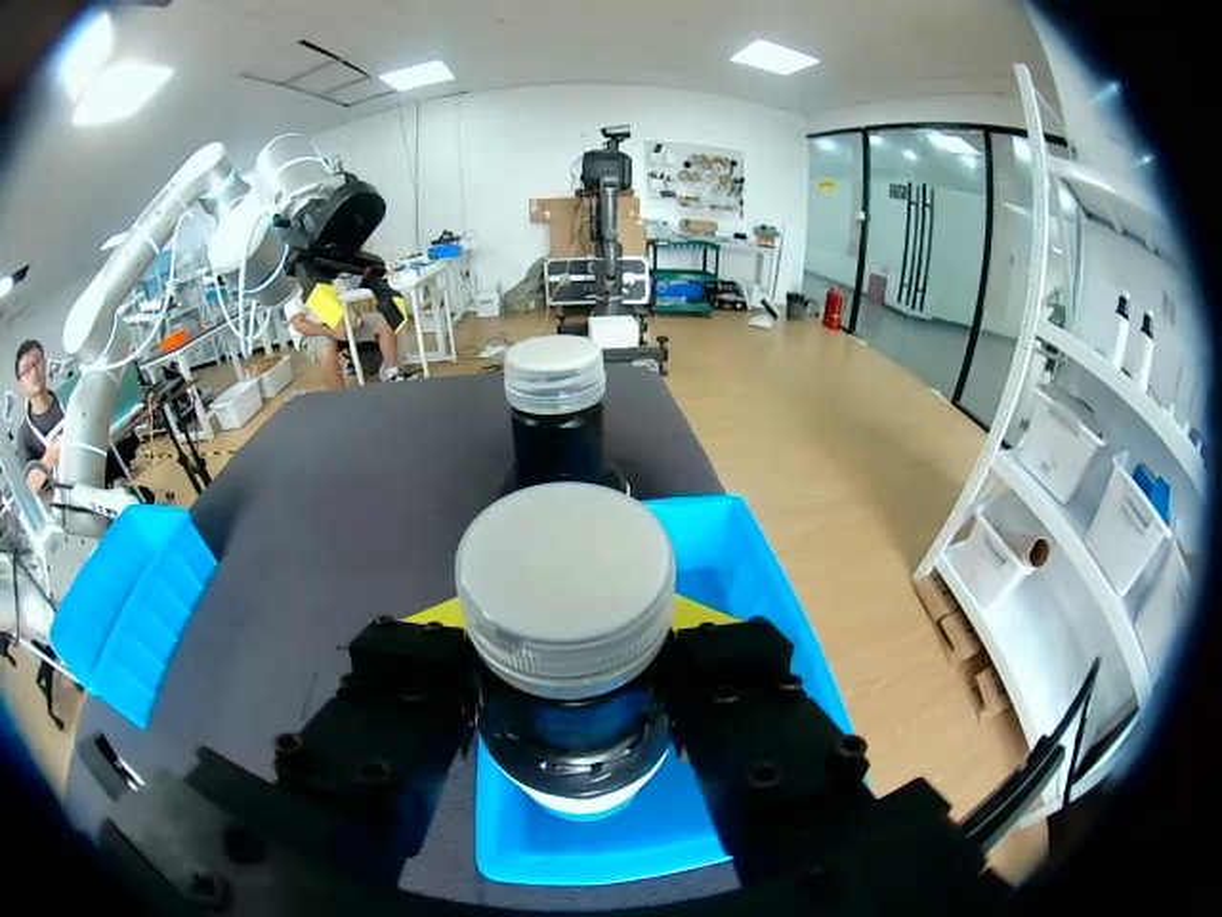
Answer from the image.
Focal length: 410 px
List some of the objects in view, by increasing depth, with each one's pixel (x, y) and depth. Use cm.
1. white table: [436, 276]; 226.2 cm
2. white storage bin: [279, 377]; 257.2 cm
3. red fire extinguisher: [833, 298]; 333.8 cm
4. cardboard box: [568, 218]; 345.6 cm
5. white pegboard: [697, 180]; 347.6 cm
6. white storage bin: [487, 304]; 381.3 cm

